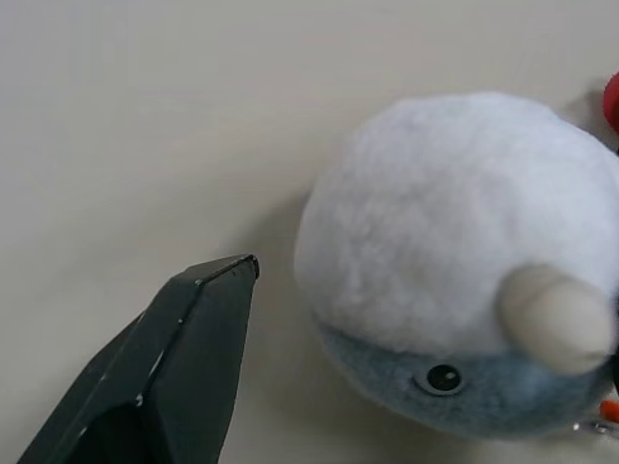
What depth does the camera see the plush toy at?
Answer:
around 0.080 m
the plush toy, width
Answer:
around 0.058 m
